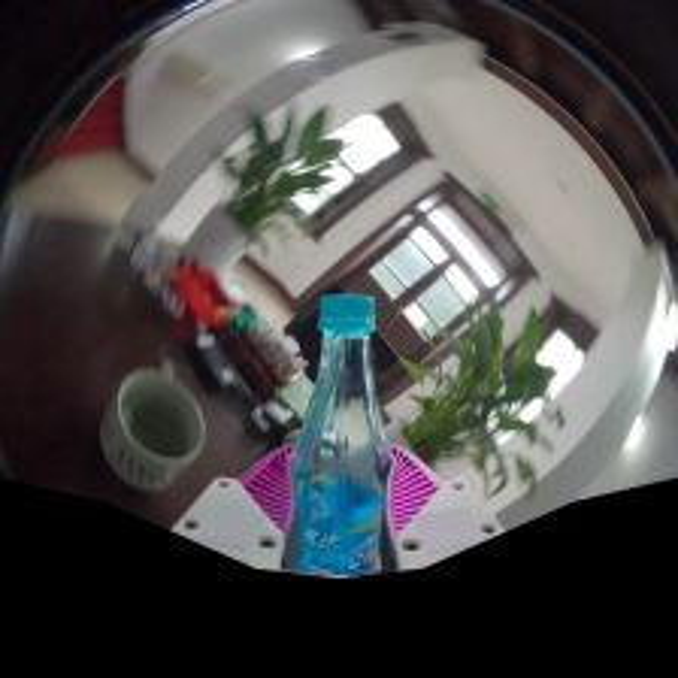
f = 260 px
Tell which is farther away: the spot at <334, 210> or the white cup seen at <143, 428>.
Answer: spot at <334, 210>
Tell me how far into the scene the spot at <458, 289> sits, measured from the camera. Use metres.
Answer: 3.27
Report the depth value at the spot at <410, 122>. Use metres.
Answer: 2.46
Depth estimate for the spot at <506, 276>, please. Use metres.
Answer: 2.91
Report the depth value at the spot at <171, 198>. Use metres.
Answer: 1.02
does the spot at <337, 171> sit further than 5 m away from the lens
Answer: no
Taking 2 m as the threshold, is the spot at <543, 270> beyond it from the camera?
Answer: yes
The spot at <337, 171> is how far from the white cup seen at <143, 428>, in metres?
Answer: 3.64
